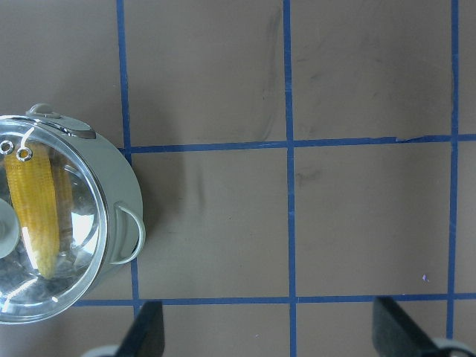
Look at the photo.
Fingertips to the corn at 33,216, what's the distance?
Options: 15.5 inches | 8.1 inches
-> 15.5 inches
